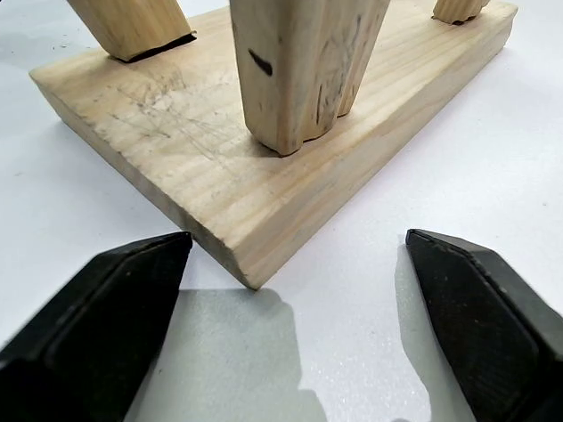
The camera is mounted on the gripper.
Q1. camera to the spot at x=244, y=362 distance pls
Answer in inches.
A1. Roughly 3.2in.

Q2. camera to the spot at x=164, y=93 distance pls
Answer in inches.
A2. Roughly 4.7in.

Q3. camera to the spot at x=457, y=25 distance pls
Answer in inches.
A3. Roughly 6.4in.

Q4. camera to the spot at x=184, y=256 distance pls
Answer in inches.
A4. Roughly 3.8in.

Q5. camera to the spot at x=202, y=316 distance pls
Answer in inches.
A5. Roughly 3.5in.

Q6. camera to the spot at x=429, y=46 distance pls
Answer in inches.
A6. Roughly 5.5in.

